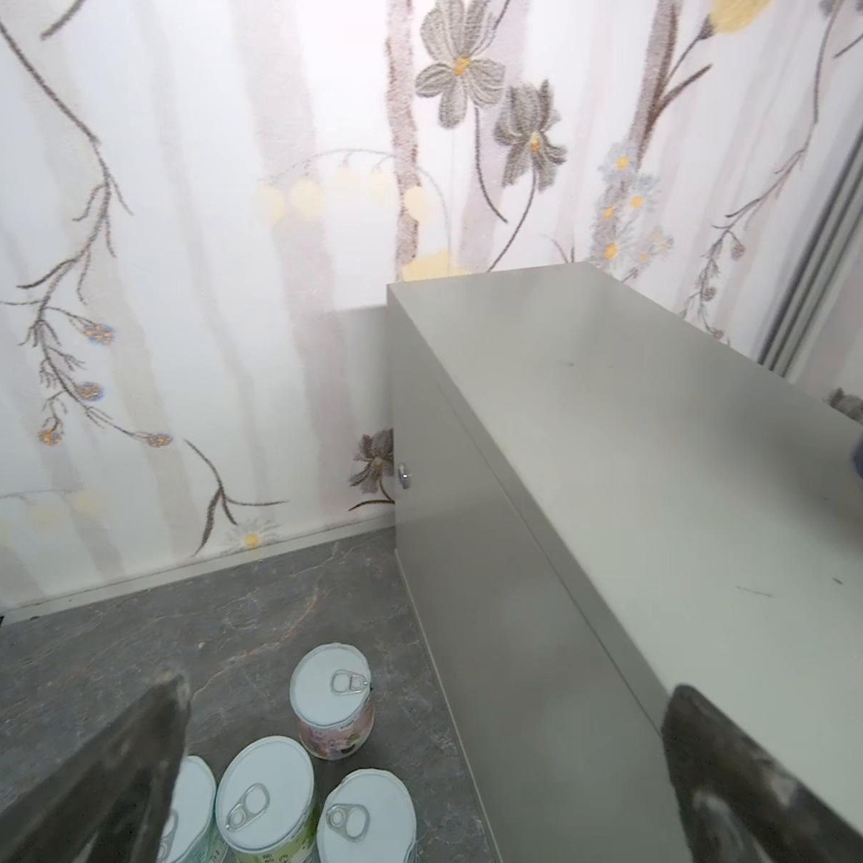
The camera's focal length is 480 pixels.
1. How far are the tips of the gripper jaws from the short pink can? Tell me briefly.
403 mm.
